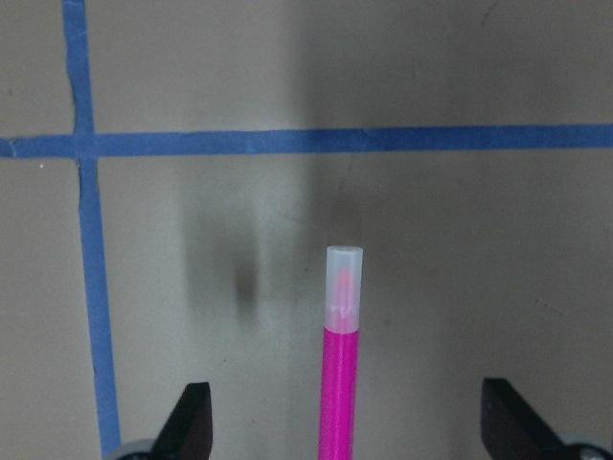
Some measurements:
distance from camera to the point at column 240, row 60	186 mm
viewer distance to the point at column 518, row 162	191 mm
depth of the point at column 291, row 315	203 mm
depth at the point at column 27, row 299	203 mm
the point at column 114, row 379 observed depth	208 mm
